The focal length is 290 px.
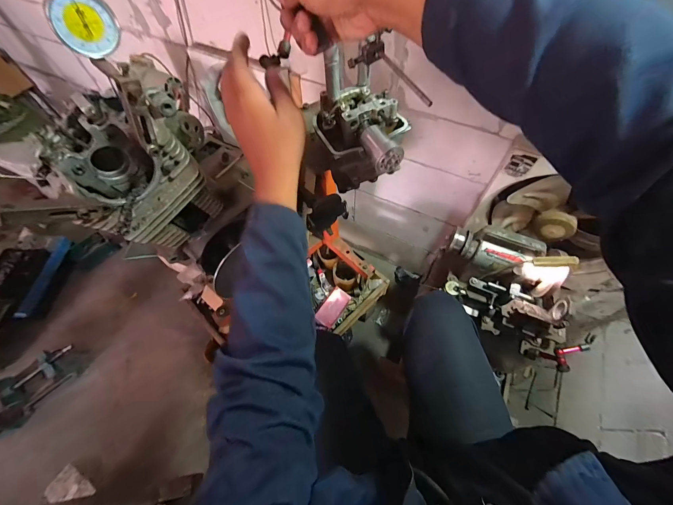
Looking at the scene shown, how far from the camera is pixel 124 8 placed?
924mm

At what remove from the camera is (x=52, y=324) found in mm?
1312

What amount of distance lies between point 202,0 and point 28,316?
56.55 inches

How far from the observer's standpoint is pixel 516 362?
2.953 ft

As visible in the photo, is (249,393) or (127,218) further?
(127,218)

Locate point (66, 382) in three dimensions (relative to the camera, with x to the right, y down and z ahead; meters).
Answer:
(-1.045, 0.504, 1.113)

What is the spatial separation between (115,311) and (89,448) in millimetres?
524

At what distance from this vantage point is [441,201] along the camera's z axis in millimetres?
915

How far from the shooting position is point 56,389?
1085 millimetres

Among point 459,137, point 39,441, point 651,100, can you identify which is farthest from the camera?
point 39,441

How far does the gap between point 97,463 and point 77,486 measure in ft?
0.374

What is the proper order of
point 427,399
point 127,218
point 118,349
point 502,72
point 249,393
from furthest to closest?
point 118,349, point 427,399, point 127,218, point 249,393, point 502,72

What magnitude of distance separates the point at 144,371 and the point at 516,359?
4.865 feet

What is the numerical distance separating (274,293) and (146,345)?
4.423ft

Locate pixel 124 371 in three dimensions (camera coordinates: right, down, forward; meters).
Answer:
(-0.918, 0.513, 1.245)

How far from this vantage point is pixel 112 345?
1.263 metres

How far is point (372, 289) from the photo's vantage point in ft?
3.340

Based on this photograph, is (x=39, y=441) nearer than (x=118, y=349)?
Yes

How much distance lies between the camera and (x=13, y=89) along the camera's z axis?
1662 mm

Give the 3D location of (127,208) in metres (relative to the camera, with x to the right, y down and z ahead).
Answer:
(-0.269, -0.056, 0.370)

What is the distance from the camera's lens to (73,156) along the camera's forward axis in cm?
32.9

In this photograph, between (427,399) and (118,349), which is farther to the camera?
(118,349)

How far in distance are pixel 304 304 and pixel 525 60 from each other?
0.982 feet
